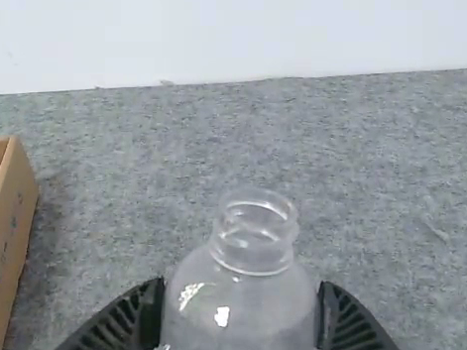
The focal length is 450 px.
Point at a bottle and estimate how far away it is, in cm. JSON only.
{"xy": [239, 328], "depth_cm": 11.5}
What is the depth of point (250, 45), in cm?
35.5
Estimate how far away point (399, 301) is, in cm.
23.8
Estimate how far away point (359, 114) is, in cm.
33.0
